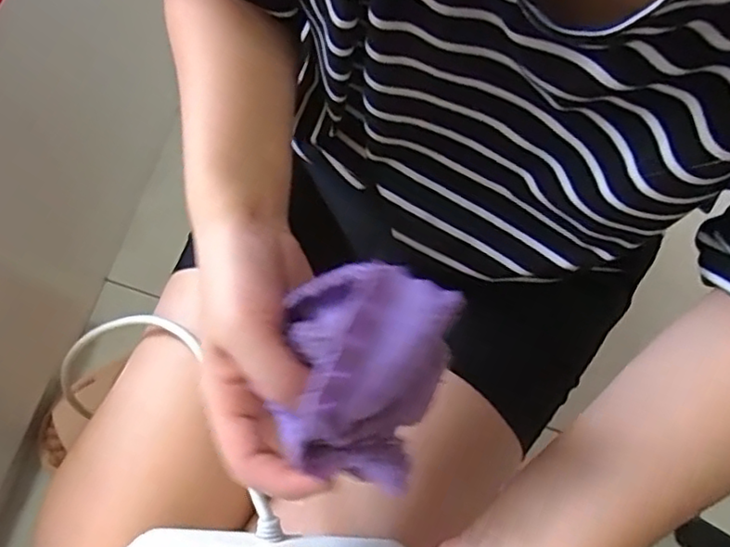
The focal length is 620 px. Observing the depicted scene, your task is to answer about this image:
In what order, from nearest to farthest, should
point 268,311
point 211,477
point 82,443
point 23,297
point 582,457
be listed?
point 268,311 < point 582,457 < point 211,477 < point 82,443 < point 23,297

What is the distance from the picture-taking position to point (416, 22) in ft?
0.933

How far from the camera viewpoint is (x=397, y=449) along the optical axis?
0.926ft

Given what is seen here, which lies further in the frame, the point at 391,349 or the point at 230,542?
the point at 230,542

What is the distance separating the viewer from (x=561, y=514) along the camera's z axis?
11.23 inches

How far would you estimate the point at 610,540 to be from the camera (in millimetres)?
277

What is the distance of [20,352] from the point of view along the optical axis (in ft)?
2.105

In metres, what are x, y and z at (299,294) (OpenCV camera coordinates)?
(-0.030, 0.009, 0.280)

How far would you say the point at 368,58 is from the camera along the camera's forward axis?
31.7 centimetres

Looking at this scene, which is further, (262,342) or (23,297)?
(23,297)

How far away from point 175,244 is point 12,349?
272 millimetres

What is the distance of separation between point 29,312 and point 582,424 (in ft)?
1.879

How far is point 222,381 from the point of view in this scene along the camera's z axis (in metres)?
0.281

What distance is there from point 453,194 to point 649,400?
0.526 ft

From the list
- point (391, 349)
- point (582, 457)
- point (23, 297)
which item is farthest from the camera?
point (23, 297)

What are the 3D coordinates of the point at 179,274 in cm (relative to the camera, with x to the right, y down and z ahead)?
(-13.6, 0.1, 44.6)

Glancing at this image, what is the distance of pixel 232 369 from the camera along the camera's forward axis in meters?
0.278

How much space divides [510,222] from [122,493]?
0.280 m

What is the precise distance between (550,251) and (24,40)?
0.499m

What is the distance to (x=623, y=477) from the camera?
0.286 meters

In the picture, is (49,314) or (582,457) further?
(49,314)

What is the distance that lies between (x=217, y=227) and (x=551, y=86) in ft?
0.570

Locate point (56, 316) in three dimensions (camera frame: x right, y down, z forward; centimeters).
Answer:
(-35.4, 4.9, 69.2)
